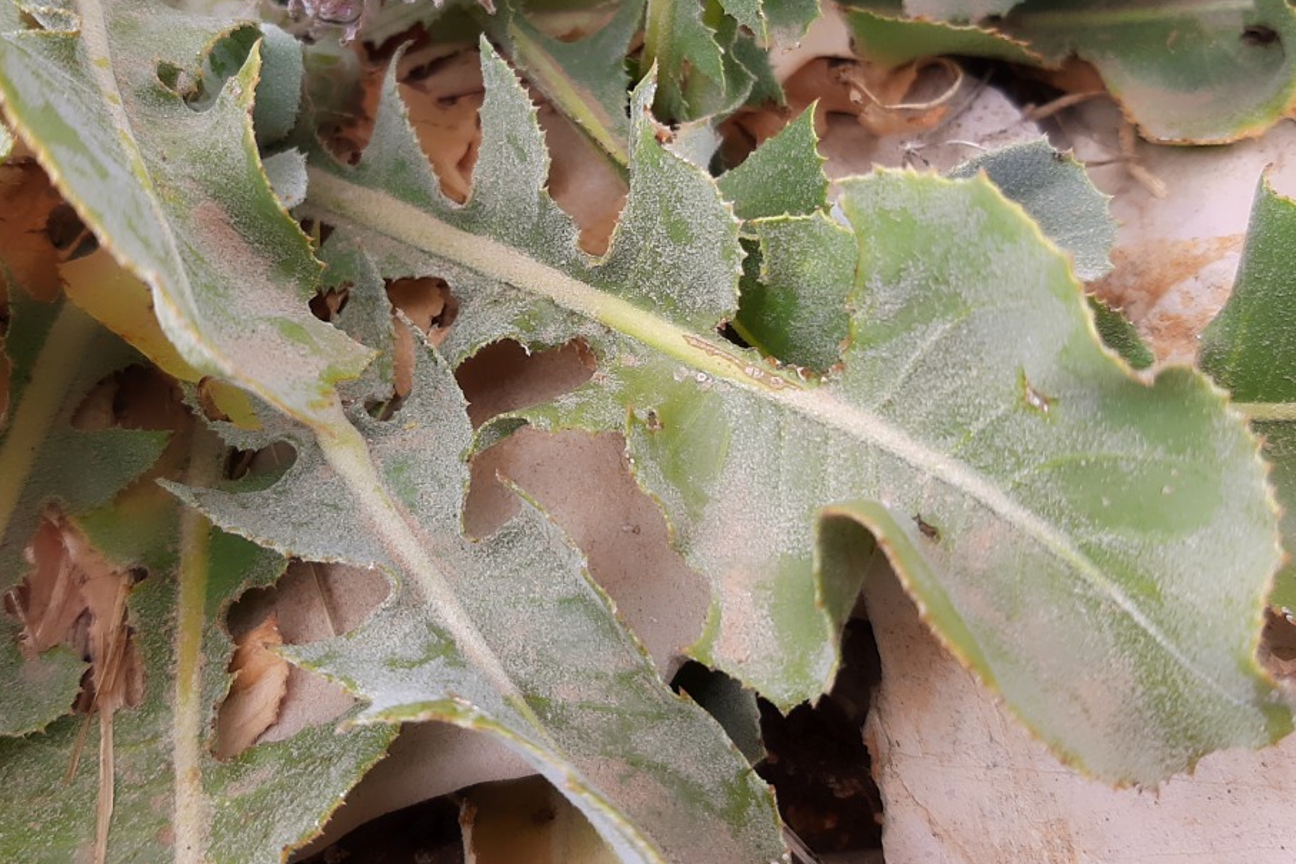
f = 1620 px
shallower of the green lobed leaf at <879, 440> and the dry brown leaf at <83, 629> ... the green lobed leaf
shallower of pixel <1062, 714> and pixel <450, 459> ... pixel <1062, 714>
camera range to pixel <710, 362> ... 188 mm
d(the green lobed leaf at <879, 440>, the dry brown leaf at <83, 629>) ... 110 mm
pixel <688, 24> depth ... 212 mm
